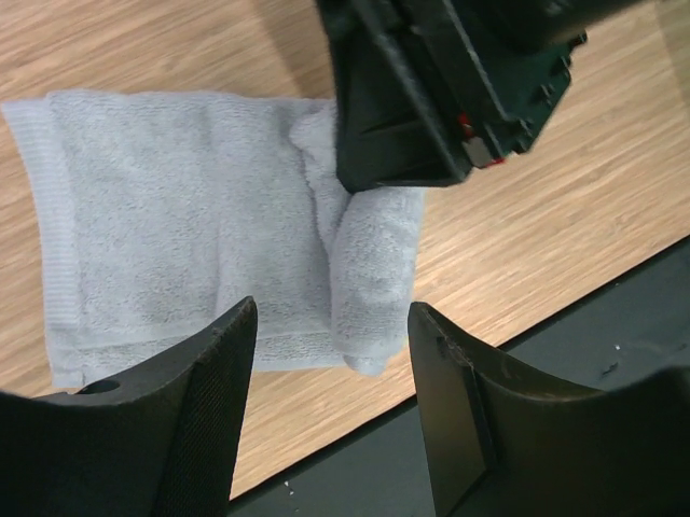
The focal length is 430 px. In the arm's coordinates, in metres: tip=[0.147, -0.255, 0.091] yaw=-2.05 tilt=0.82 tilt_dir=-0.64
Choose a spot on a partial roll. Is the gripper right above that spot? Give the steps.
Partial roll: at (372, 269)
Where the gripper would land: (314, 286)
Offset right in the picture ≈ 0.024 m
Offset up in the picture ≈ 0.011 m
Picture right, in the arm's axes = (cos(yaw), sin(yaw)) = (cos(-2.05), sin(-2.05)) = (-0.461, -0.887)
Picture up, in the arm's axes = (-sin(yaw), cos(yaw)) = (0.887, -0.461)
Move = offset right * picture right + offset up * picture up = 0.024 * (-0.461, -0.887) + 0.011 * (0.887, -0.461) = (-0.001, -0.026) m
Target = tip + move = (0.147, -0.255) + (-0.001, -0.026) = (0.146, -0.281) m
Distance to move = sqrt((-0.001)^2 + (-0.026)^2) = 0.026 m
Lined up (within 0.02 m)? 0.026 >= 0.02, so no
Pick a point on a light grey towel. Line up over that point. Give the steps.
Light grey towel: at (183, 248)
Where the gripper would land: (314, 286)
Offset right in the picture ≈ -0.064 m
Offset up in the picture ≈ 0.020 m
Picture right, in the arm's axes = (cos(yaw), sin(yaw)) = (cos(-2.05), sin(-2.05)) = (-0.461, -0.887)
Picture up, in the arm's axes = (-sin(yaw), cos(yaw)) = (0.887, -0.461)
Move = offset right * picture right + offset up * picture up = -0.064 * (-0.461, -0.887) + 0.020 * (0.887, -0.461) = (0.047, 0.048) m
Target = tip + move = (0.147, -0.255) + (0.047, 0.048) = (0.194, -0.207) m
Distance to move = sqrt(0.047^2 + 0.048^2) = 0.067 m
Lined up already (within 0.02 m)? 0.067 >= 0.02, so no
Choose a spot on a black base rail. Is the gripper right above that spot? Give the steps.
Black base rail: at (561, 366)
Where the gripper would land: (314, 286)
Offset right in the picture ≈ 0.152 m
Offset up in the picture ≈ -0.054 m
Picture right, in the arm's axes = (cos(yaw), sin(yaw)) = (cos(-2.05), sin(-2.05)) = (-0.461, -0.887)
Picture up, in the arm's axes = (-sin(yaw), cos(yaw)) = (0.887, -0.461)
Move = offset right * picture right + offset up * picture up = 0.152 * (-0.461, -0.887) + (-0.054) * (0.887, -0.461) = (-0.118, -0.110) m
Target = tip + move = (0.147, -0.255) + (-0.118, -0.110) = (0.029, -0.365) m
Distance to move = sqrt((-0.118)^2 + (-0.110)^2) = 0.161 m
Lined up (within 0.02 m)? 0.161 >= 0.02, so no
